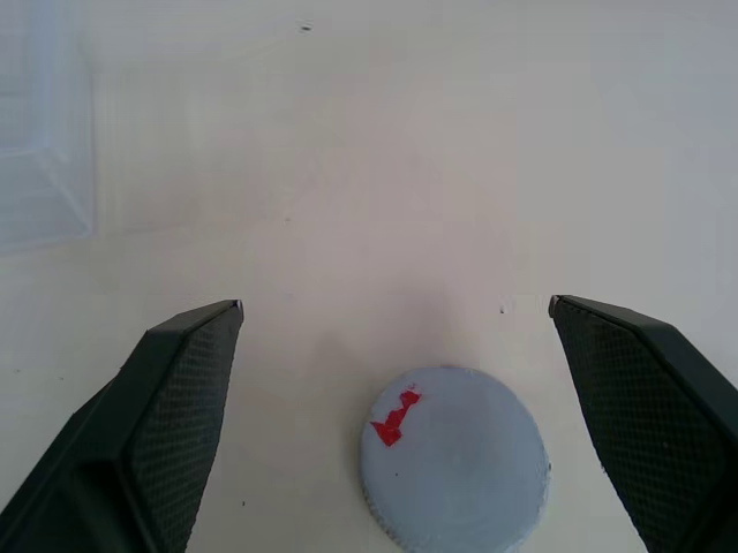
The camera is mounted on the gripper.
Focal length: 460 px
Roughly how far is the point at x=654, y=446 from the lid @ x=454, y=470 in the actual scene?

About 0.051 m.

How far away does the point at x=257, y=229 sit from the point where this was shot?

Around 0.163 m.

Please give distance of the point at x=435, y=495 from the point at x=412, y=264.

Around 0.075 m.

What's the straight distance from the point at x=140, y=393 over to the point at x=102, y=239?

I'd say 0.115 m.

